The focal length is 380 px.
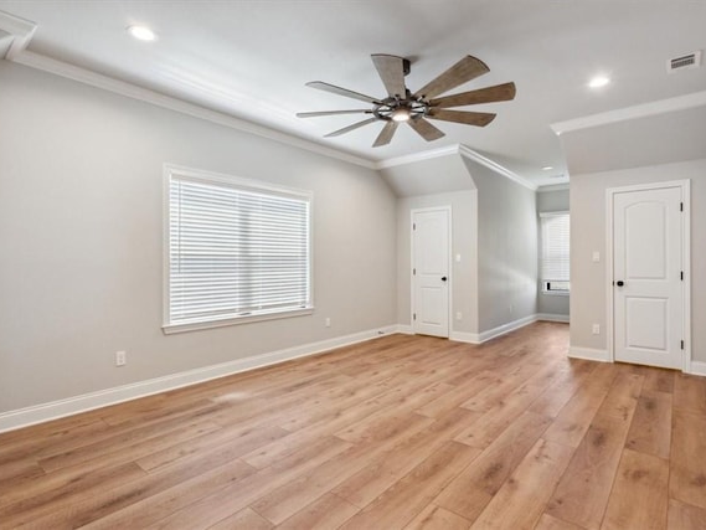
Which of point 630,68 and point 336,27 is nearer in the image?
point 336,27

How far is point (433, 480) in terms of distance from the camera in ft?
7.00

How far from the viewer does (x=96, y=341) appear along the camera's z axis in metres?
3.17

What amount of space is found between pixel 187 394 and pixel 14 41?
3027mm

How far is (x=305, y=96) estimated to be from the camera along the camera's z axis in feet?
11.9

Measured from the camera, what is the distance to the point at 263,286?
4.54 m

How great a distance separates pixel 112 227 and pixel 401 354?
3623 mm

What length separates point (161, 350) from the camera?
3.59m

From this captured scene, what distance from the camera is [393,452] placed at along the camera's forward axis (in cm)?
245

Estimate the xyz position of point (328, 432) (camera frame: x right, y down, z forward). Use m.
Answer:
(-0.18, 1.23, 2.75)

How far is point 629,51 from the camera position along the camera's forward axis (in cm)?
284

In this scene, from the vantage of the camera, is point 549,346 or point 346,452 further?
point 549,346

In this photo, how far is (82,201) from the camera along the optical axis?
10.2ft

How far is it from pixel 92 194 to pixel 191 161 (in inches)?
38.3

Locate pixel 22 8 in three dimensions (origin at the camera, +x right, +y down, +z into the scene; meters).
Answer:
(-2.09, -1.62, 2.36)

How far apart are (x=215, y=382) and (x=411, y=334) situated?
11.5 feet

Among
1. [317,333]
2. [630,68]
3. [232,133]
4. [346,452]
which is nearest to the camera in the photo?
[346,452]

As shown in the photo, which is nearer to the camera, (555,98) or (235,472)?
(235,472)

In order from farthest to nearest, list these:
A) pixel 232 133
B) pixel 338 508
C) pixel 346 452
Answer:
pixel 232 133 > pixel 346 452 > pixel 338 508

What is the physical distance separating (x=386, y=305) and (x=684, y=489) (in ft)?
14.9

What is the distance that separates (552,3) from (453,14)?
1.94 ft

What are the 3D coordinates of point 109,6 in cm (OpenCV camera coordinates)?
(-153, -163, 236)

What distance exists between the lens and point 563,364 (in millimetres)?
4572
